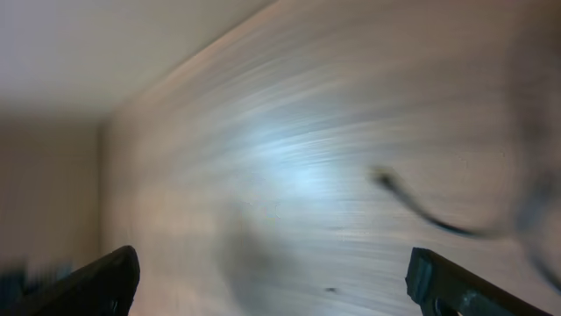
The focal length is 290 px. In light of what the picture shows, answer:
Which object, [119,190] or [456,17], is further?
[119,190]

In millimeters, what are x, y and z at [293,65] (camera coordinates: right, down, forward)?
(24, -142, 439)

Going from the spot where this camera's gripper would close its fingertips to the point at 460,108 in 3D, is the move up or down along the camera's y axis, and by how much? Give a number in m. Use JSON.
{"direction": "up", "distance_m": 0.085}

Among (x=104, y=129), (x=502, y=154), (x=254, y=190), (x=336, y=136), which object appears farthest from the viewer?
(x=104, y=129)

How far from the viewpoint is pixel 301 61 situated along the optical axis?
0.429 metres

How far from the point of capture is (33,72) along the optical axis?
0.644 m

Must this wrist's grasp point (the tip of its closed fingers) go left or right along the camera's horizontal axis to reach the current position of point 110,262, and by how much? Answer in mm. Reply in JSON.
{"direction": "left", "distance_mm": 46}

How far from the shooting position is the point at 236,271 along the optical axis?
1.688ft

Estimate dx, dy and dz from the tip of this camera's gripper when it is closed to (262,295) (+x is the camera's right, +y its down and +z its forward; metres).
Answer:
(-0.025, 0.194, 0.376)

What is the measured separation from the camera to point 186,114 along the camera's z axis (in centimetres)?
63.6

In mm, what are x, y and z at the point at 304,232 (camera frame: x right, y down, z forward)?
(40, 110, 419)

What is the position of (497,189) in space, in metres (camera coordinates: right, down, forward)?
(0.212, 0.031, 0.272)

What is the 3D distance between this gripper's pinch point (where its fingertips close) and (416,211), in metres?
0.275

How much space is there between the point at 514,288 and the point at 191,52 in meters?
0.647

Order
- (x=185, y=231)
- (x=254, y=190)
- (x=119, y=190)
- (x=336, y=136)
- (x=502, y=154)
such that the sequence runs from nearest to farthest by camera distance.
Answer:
(x=502, y=154) < (x=336, y=136) < (x=254, y=190) < (x=185, y=231) < (x=119, y=190)

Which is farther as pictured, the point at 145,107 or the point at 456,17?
the point at 145,107

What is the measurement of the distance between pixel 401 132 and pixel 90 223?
1035 mm

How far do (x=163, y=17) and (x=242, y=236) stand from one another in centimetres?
41.2

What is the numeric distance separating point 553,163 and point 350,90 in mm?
216

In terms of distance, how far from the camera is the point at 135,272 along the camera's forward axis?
94mm

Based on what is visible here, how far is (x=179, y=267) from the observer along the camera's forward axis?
2.109 ft

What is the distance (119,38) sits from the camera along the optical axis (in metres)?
0.549

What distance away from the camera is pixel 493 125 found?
275 millimetres

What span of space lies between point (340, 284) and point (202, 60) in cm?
49.8

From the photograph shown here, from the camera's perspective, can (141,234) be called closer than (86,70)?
No

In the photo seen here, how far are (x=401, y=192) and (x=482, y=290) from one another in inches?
11.11

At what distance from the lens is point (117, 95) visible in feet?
2.654
